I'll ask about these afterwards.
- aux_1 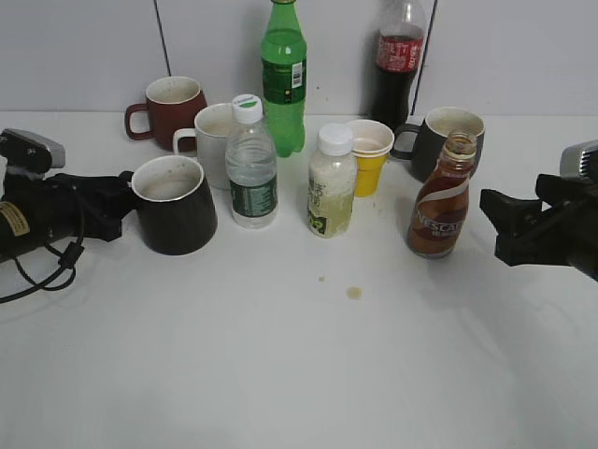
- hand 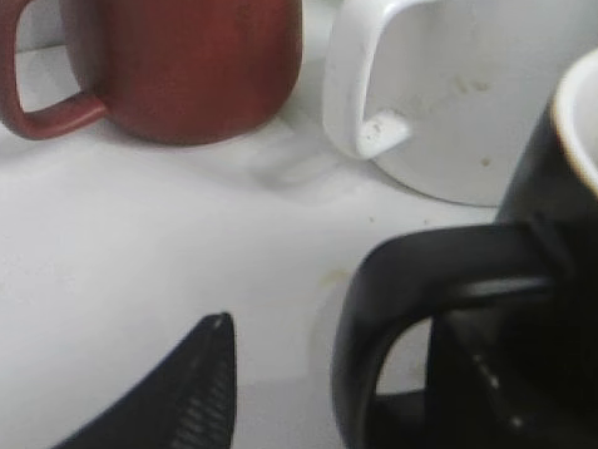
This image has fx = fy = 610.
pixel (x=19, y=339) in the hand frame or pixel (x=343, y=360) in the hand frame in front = pixel (x=343, y=360) in the hand frame
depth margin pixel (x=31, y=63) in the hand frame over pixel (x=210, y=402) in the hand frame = 178 mm
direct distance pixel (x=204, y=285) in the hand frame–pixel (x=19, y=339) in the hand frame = 49 mm
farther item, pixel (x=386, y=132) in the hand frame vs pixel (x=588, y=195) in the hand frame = pixel (x=386, y=132) in the hand frame
